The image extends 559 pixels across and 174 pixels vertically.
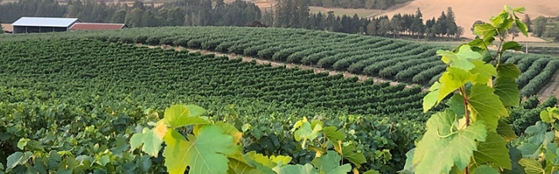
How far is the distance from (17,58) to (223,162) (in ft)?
172

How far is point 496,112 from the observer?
4.36 feet

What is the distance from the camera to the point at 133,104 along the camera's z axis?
13594 millimetres

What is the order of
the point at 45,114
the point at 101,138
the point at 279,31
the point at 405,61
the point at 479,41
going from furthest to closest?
the point at 279,31 → the point at 405,61 → the point at 45,114 → the point at 101,138 → the point at 479,41

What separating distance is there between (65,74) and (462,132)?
4553 cm

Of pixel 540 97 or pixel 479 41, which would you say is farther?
pixel 540 97

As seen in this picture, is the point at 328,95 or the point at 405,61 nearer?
the point at 328,95

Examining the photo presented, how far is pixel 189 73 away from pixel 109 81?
23.4 ft

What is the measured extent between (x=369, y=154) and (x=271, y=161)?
5.46 m

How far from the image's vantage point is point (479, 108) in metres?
1.36

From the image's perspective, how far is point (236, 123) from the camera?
6.30 m

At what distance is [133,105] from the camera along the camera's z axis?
12988 mm

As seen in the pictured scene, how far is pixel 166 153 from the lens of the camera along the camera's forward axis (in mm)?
1089

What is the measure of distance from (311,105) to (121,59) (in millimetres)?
19441

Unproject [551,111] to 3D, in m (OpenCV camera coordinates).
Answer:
(1.63, 0.15, 4.00)

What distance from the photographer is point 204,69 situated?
48362mm

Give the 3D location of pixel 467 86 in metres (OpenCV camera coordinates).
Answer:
(0.41, 0.00, 1.43)

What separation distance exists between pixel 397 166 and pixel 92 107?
22.2 ft

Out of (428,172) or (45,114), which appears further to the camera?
(45,114)

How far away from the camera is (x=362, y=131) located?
25.7 ft

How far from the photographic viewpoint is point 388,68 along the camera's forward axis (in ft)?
161

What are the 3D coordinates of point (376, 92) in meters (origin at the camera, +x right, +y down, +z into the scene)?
(6.45, 0.34, 43.63)

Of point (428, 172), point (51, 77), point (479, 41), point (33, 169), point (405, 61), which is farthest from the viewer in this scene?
point (405, 61)
